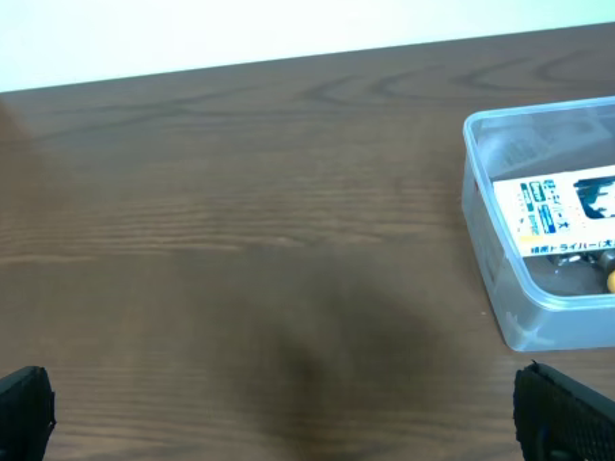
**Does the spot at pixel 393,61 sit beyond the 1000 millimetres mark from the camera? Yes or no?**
No.

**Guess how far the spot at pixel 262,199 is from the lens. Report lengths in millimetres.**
It's about 476 millimetres away.

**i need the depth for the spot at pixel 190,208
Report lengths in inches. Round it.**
Looks like 19 inches.

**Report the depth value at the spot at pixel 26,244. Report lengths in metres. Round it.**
Somewhere near 0.47 metres.

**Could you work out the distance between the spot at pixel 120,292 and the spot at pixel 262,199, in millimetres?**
About 171 millimetres, straight-line.

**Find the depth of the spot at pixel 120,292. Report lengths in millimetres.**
Its depth is about 420 millimetres.

